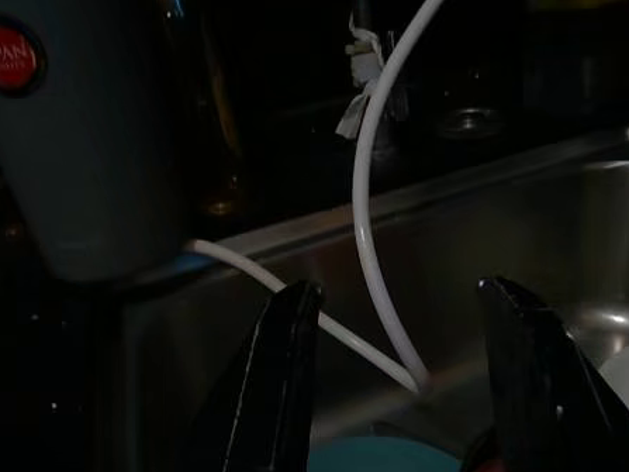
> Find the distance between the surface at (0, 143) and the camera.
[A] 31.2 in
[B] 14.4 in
B
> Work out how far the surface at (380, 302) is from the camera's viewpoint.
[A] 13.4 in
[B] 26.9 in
A
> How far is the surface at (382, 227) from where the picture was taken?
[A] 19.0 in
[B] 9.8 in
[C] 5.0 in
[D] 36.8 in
A
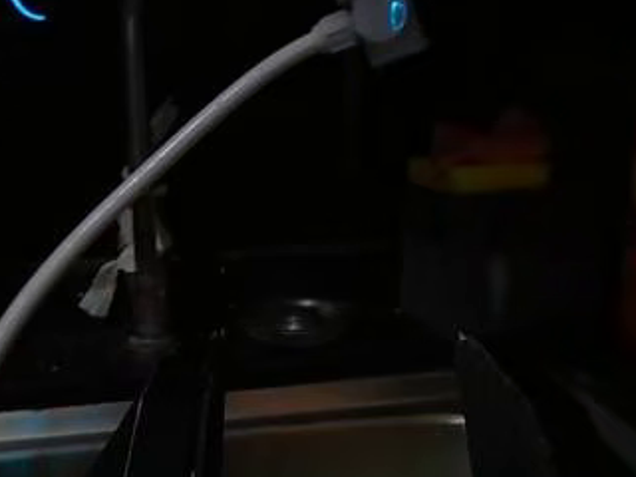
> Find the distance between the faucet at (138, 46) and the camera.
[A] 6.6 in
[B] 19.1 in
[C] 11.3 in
B
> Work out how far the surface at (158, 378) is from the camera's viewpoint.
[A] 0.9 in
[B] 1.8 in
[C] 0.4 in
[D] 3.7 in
D
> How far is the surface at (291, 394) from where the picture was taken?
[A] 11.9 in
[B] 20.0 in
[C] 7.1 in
B
